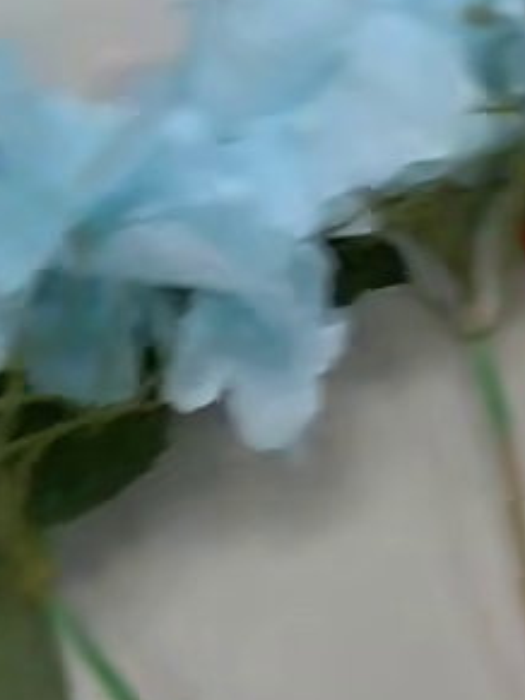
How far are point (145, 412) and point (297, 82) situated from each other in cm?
8.9

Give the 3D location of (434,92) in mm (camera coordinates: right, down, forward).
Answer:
(42, -61, 238)

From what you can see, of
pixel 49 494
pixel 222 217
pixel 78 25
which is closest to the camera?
pixel 222 217

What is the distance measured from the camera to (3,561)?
24.1 cm

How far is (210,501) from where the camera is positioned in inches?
10.10

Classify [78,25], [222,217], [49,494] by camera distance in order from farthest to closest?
[78,25] > [49,494] > [222,217]

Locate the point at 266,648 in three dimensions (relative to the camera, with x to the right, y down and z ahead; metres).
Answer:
(0.001, 0.080, 0.246)

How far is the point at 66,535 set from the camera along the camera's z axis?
0.248 m

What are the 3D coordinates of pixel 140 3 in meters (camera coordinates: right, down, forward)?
(-0.035, -0.101, 0.301)

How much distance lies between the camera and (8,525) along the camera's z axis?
9.38 inches

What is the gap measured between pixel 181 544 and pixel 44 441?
1.83 inches

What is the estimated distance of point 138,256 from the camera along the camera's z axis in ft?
0.714

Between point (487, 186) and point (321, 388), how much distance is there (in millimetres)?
81

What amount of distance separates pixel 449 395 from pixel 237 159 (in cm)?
9.7

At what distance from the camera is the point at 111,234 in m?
0.219

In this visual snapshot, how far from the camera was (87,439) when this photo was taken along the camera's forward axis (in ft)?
0.792

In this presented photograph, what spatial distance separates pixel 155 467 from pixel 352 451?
5.6 centimetres

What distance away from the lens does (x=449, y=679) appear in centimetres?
25.1

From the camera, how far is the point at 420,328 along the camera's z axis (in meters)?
0.283

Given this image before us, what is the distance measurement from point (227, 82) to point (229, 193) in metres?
0.031

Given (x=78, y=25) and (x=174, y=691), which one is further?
(x=78, y=25)

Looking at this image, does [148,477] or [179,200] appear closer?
[179,200]

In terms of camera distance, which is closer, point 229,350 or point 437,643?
point 229,350
